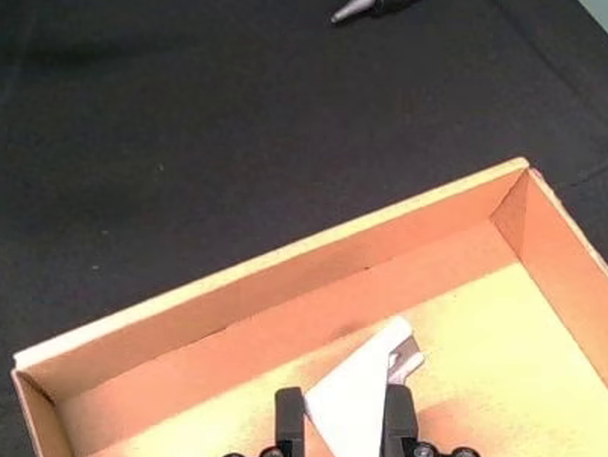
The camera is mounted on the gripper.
3D distance between the spot at <232, 372> and the spot at <581, 327> (cm): 14.0
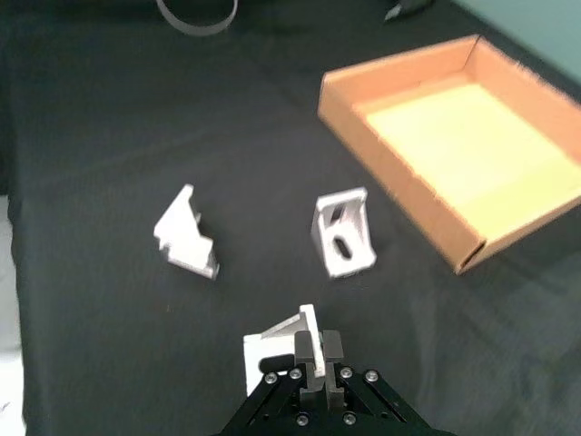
3D distance between the spot at <104, 339> and the spot at <66, 41> (cm): 34.8
